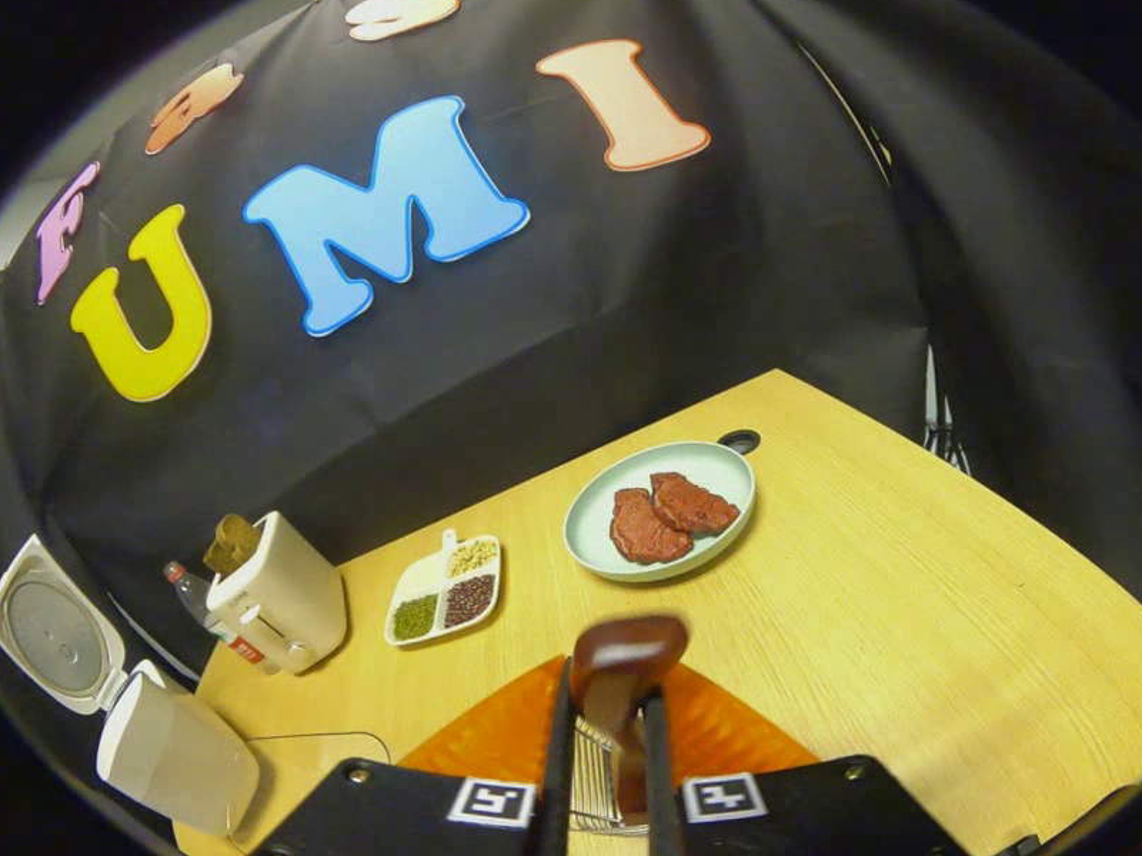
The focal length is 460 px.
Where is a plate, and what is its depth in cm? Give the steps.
Pixel: (713, 467)
Endpoints: (565, 544), (753, 481)
Span in the image = √((753 − 565)² + (544 − 481)²) = 198 px
Physical span ≈ 19.4 cm
Distance = focal length × physical span / span in the image = 460 × 19.4 / 198 = 45.1 cm
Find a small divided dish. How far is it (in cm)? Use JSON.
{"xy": [427, 581], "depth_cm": 49.5}
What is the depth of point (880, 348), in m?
0.625
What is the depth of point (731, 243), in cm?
54.8
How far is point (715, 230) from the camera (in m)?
0.538
